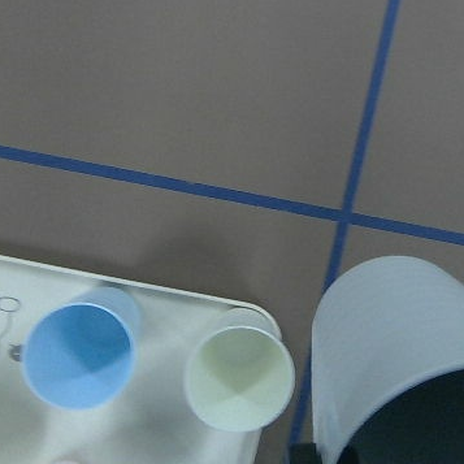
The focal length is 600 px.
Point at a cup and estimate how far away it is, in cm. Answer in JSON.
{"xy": [78, 354], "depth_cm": 44.8}
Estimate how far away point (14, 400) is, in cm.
48.1
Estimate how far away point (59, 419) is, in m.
0.483
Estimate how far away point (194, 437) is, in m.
0.489
